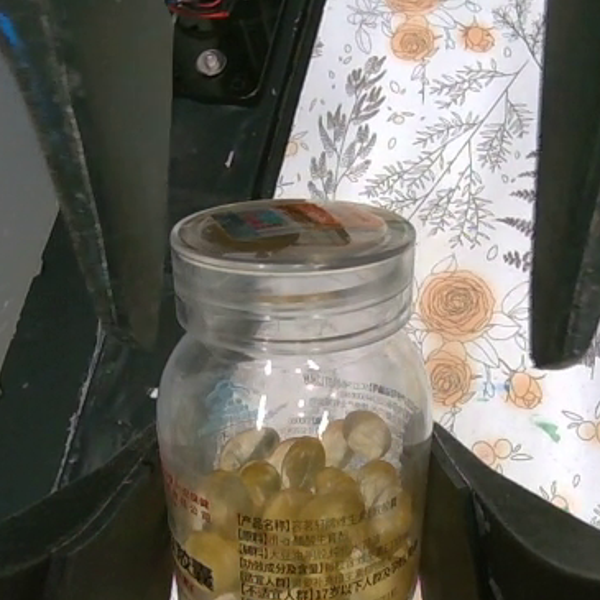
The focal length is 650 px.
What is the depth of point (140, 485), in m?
0.104
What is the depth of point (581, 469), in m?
0.311
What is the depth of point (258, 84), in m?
0.401
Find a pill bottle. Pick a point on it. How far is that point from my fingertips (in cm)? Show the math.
Where the fingertips would meet: pixel (300, 432), depth ≈ 14.9 cm
Pill bottle: pixel (293, 423), depth ≈ 10.0 cm
Ahead = object depth - fingertip depth = 10.0 - 14.9 = -4.9 cm
Right of the fingertips ≈ -0.1 cm
Down from the fingertips ≈ -0.8 cm
Total distance = √(ahead² + right² + down²) = √((-4.9)² + (-0.1)² + (-0.8)²) = 5.0 cm
